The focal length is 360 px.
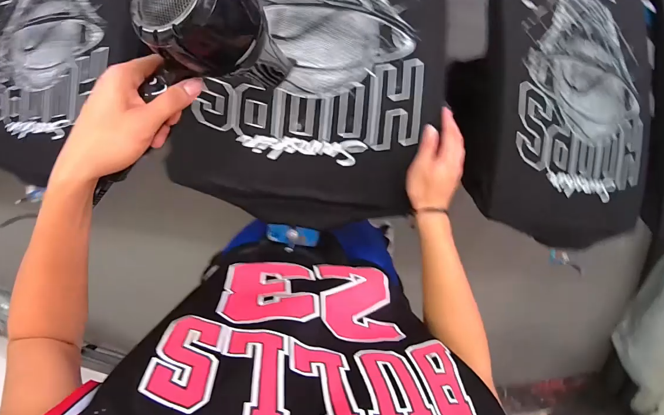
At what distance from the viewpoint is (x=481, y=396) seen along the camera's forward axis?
0.876 ft

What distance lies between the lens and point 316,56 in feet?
1.60

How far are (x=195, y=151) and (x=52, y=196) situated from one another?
0.30 meters

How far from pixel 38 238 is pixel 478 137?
613mm

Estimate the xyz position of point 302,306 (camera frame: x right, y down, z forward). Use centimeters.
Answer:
(-2.6, 9.3, 32.9)

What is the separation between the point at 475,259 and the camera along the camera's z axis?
1.41 m

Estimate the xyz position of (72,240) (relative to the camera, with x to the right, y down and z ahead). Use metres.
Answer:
(-0.222, 0.033, 0.253)

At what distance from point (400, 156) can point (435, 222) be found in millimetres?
112

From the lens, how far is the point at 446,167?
482 mm

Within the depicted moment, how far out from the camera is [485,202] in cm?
54.6

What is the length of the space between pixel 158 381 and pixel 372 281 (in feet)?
0.92

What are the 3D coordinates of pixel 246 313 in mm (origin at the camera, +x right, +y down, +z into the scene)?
(-74, 96, 309)

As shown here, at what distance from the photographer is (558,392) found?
158.6 centimetres

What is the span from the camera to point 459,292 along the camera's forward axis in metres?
0.44

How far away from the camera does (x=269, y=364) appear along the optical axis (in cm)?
23.9

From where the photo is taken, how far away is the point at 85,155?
0.22m

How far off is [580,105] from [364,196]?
42.9 cm
